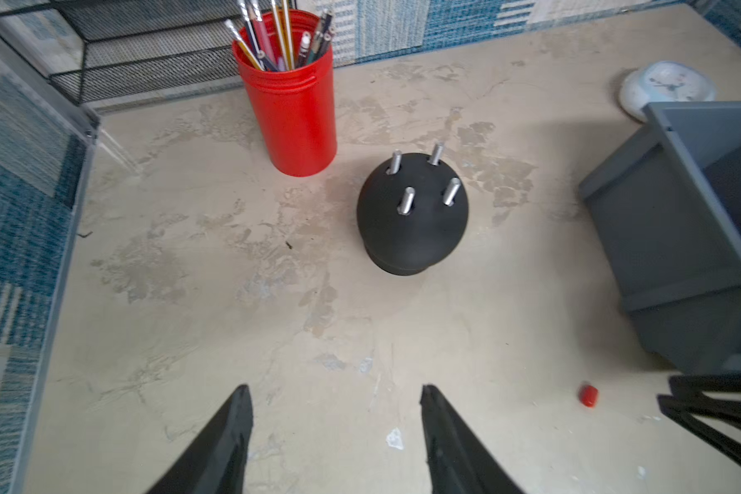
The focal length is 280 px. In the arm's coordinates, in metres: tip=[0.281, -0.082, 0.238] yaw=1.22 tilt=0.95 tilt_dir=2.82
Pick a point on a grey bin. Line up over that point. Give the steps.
Grey bin: at (667, 198)
Going straight down, the gripper lands at: (349, 398)
Gap right in the picture ≈ 0.312 m
Gap up in the picture ≈ 0.160 m
Picture right, in the arm's axes = (cos(yaw), sin(yaw)) = (cos(1.22), sin(1.22)) = (0.344, 0.939)
Picture up, in the arm's axes = (-sin(yaw), cos(yaw)) = (-0.939, 0.344)
Move = gap right * picture right + gap up * picture up = 0.312 * (0.344, 0.939) + 0.160 * (-0.939, 0.344) = (-0.043, 0.348) m
Target = tip + move = (0.281, -0.082) + (-0.043, 0.348) = (0.238, 0.266) m
Length of the move = sqrt((-0.043)^2 + 0.348^2) = 0.351 m
Lined up before the move (within 0.02 m)? 0.351 >= 0.02, so no
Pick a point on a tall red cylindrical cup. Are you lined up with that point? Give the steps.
Tall red cylindrical cup: at (290, 96)
Going straight down, the gripper lands at: (349, 398)
Gap right in the picture ≈ -0.056 m
Gap up in the picture ≈ 0.267 m
Picture right, in the arm's axes = (cos(yaw), sin(yaw)) = (cos(1.22), sin(1.22)) = (0.344, 0.939)
Picture up, in the arm's axes = (-sin(yaw), cos(yaw)) = (-0.939, 0.344)
Move = gap right * picture right + gap up * picture up = -0.056 * (0.344, 0.939) + 0.267 * (-0.939, 0.344) = (-0.270, 0.039) m
Target = tip + move = (0.281, -0.082) + (-0.270, 0.039) = (0.011, -0.043) m
Length of the move = sqrt((-0.270)^2 + 0.039^2) = 0.273 m
Lined up (within 0.02 m)? 0.273 >= 0.02, so no
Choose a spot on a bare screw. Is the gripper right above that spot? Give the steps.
Bare screw: at (406, 203)
Going straight down, the gripper lands at: (349, 398)
Gap right in the picture ≈ 0.054 m
Gap up in the picture ≈ 0.141 m
Picture right, in the arm's axes = (cos(yaw), sin(yaw)) = (cos(1.22), sin(1.22)) = (0.344, 0.939)
Picture up, in the arm's axes = (-sin(yaw), cos(yaw)) = (-0.939, 0.344)
Move = gap right * picture right + gap up * picture up = 0.054 * (0.344, 0.939) + 0.141 * (-0.939, 0.344) = (-0.114, 0.099) m
Target = tip + move = (0.281, -0.082) + (-0.114, 0.099) = (0.167, 0.017) m
Length of the move = sqrt((-0.114)^2 + 0.099^2) = 0.151 m
Lined up (within 0.02 m)? 0.151 >= 0.02, so no
